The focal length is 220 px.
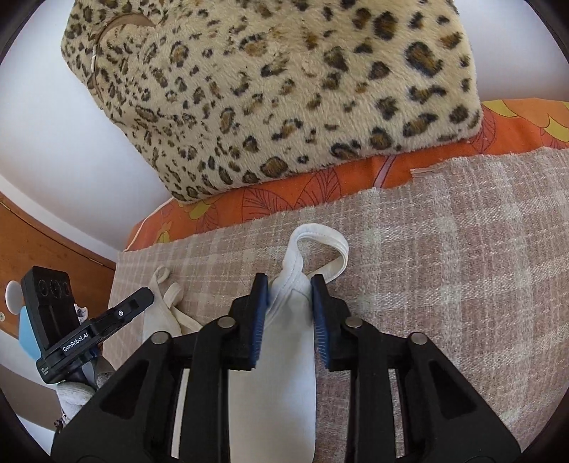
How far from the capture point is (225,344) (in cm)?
6.6

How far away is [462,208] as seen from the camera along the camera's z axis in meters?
0.099

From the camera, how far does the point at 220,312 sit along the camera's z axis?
0.573ft

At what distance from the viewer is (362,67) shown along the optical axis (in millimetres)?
100

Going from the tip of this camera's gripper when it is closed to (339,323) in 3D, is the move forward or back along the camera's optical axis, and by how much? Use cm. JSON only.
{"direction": "back", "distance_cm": 5.2}

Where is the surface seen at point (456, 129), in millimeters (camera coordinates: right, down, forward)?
(115, -65, 105)

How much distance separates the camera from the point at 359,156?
5.89 inches

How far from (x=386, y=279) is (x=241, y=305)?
0.079 metres

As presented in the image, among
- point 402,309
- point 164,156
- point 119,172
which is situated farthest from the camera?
point 119,172

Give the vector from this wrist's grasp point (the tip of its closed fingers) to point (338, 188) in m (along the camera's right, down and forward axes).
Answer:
(0.038, -0.064, 0.030)

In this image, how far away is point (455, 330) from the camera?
79 millimetres

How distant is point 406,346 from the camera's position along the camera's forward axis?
6.1cm

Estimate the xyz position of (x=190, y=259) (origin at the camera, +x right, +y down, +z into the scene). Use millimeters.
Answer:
(-108, 38, 231)

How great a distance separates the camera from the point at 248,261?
0.585ft

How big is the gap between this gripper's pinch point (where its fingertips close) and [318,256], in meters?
0.029

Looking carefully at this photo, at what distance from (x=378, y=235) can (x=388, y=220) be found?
0.011 m

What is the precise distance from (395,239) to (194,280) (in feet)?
0.631

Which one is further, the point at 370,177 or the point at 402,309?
the point at 370,177

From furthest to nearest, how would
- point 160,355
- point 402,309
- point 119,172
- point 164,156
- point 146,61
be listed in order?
point 119,172, point 164,156, point 146,61, point 402,309, point 160,355

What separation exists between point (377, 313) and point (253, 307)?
69 millimetres

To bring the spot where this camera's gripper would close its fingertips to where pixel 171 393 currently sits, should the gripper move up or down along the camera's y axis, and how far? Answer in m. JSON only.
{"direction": "down", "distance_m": 0.017}

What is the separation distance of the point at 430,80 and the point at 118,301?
61.7 cm

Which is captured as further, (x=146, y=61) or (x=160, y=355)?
(x=146, y=61)

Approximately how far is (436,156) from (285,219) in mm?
123

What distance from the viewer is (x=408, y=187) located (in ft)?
0.408

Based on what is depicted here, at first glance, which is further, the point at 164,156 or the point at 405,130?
the point at 164,156

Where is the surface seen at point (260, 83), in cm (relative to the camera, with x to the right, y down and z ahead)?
(-1.8, -10.0, 13.1)
